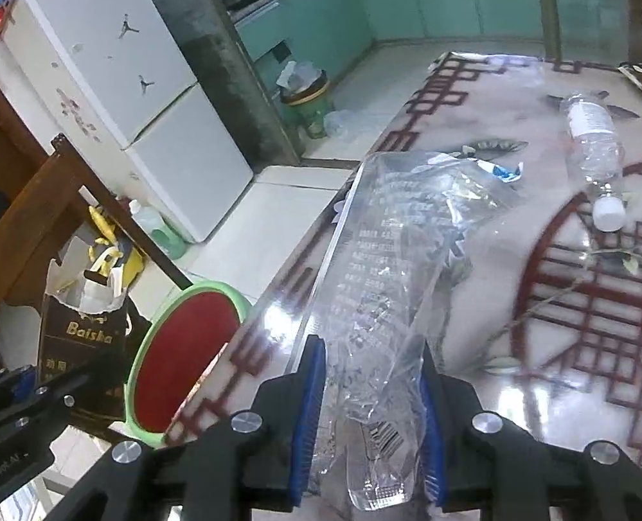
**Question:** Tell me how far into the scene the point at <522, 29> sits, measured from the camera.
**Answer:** 75.6 inches

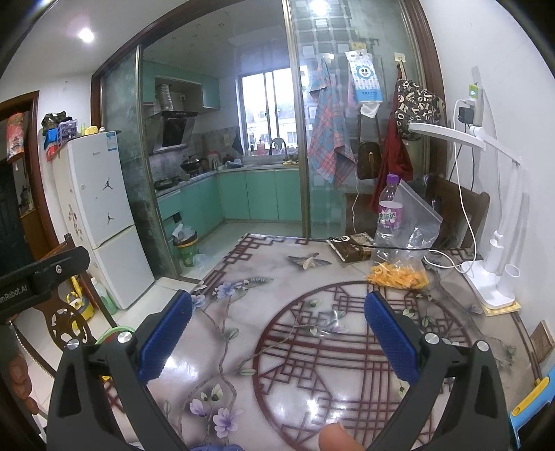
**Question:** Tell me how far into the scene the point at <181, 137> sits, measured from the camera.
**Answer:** 97.4 inches

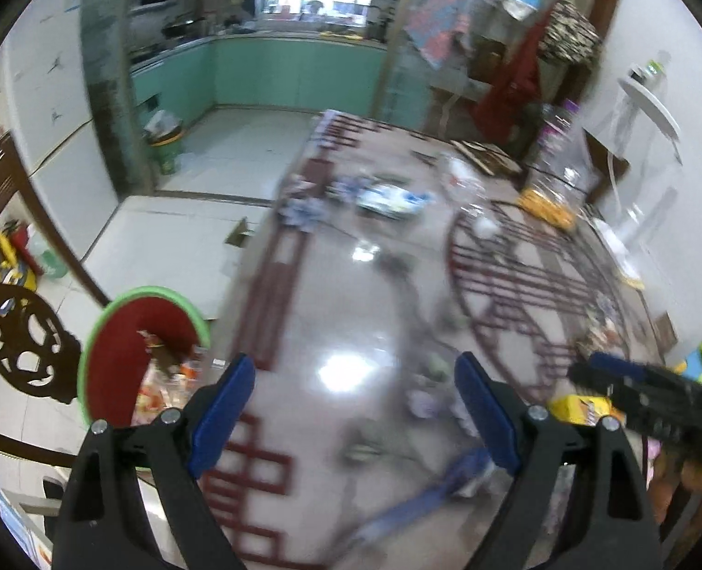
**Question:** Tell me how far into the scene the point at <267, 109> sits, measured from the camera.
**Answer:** 86.2 inches

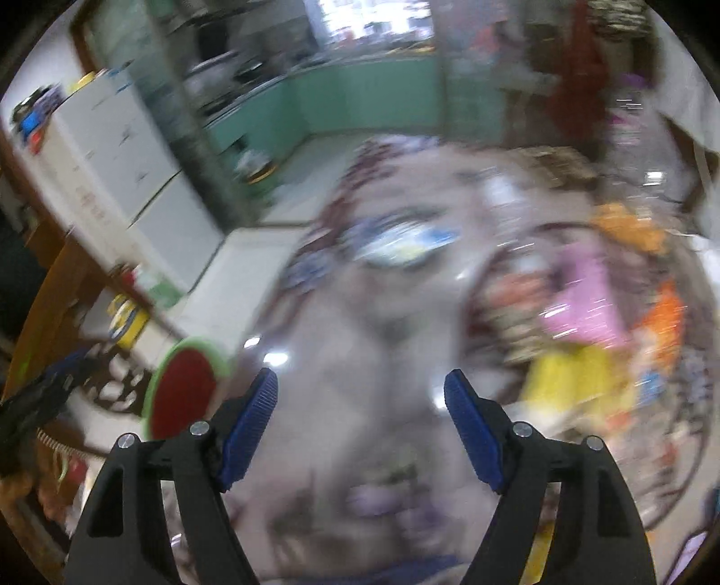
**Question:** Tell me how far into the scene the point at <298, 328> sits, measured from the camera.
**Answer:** 11.7 inches

